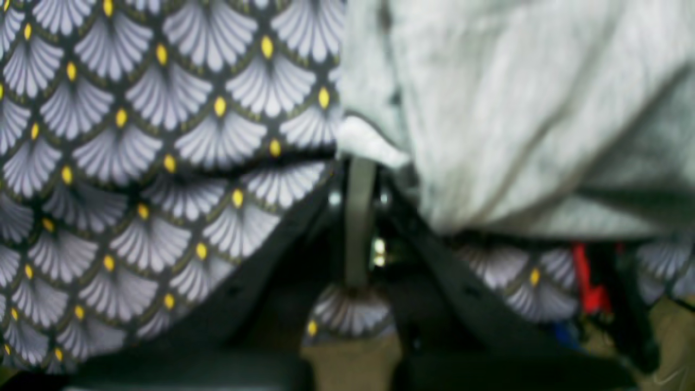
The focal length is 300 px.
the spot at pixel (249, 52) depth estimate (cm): 10
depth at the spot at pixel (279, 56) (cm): 10
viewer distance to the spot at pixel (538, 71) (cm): 9
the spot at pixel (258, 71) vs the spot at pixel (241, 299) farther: spot at pixel (258, 71)
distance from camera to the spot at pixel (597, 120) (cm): 8
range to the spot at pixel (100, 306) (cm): 12
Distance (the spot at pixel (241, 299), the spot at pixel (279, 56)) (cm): 8
